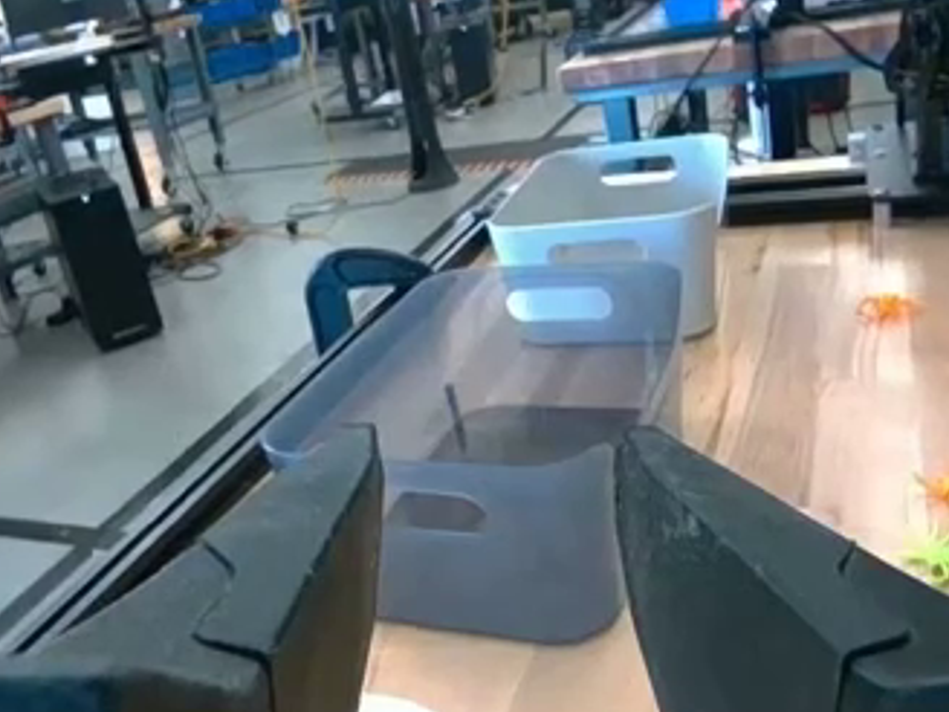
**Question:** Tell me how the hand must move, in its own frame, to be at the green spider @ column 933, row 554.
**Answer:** 7.1 inches right, 5.9 inches down, 8.0 inches forward.

